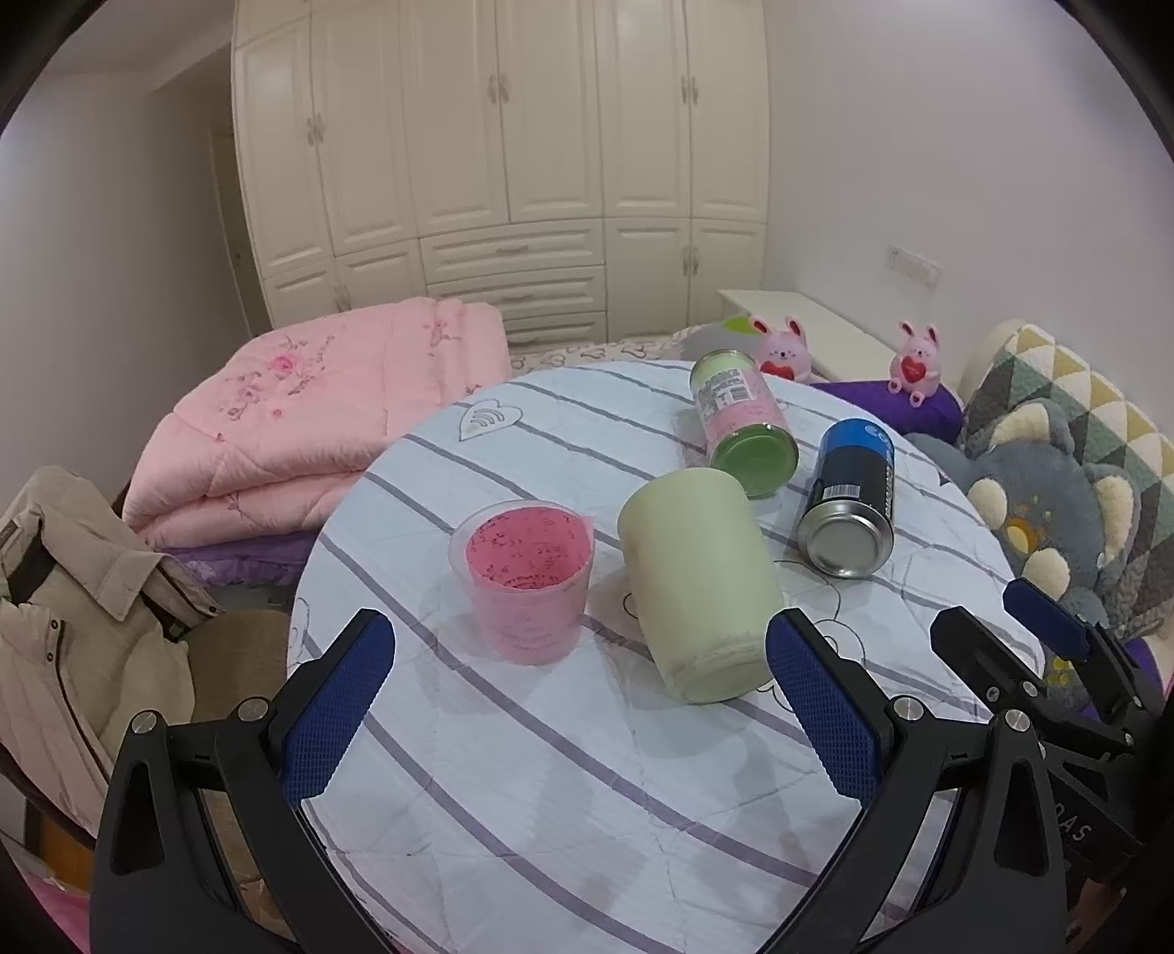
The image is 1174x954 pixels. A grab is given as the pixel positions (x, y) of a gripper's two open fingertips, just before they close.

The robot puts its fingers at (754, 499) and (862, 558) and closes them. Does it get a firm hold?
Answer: No

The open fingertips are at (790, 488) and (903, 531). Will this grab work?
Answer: Yes

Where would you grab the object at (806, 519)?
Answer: [[797, 476], [897, 508]]

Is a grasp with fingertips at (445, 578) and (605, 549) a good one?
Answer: Yes

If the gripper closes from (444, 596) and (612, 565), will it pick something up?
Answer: Yes

